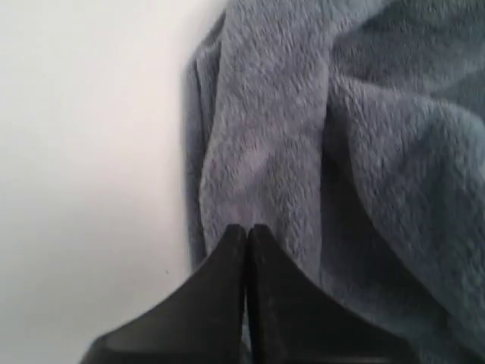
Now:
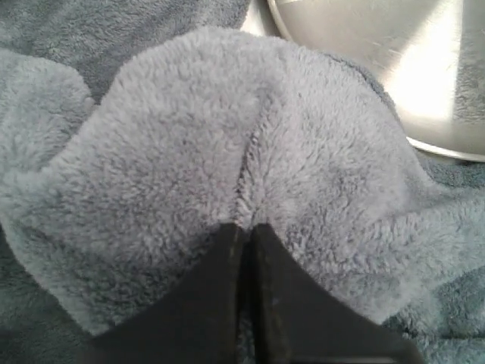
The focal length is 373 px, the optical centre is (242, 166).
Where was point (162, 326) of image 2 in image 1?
on the gripper
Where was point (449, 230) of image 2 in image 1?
out of view
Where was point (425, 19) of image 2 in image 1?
out of view
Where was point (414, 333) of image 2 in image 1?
out of view
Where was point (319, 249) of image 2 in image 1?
out of view
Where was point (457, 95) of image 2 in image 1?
out of view
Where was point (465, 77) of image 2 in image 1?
out of view
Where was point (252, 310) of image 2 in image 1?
on the gripper
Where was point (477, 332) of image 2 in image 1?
out of view
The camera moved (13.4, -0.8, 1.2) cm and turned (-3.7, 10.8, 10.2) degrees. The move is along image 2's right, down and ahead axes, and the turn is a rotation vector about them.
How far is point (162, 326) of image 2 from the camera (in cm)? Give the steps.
In image 1: it moves with the camera, so can't triangulate
Depth by eye ≈ 6.0 cm
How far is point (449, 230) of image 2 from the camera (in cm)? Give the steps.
In image 1: out of view, so can't triangulate
Depth by eye ≈ 14.3 cm
